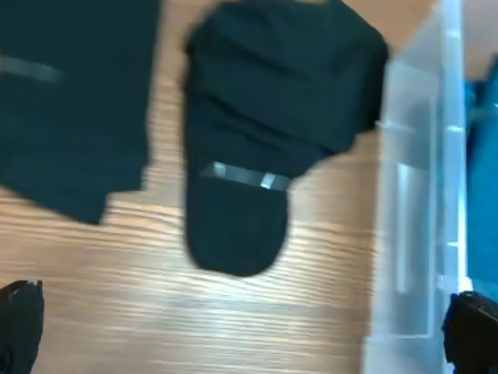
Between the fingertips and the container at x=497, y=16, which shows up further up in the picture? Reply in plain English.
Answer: The container at x=497, y=16 is further up in the picture.
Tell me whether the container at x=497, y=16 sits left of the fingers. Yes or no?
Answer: no
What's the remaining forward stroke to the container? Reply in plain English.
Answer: It's 12.7in.
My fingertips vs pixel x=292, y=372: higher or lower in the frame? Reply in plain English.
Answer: The fingertips are higher in the frame.
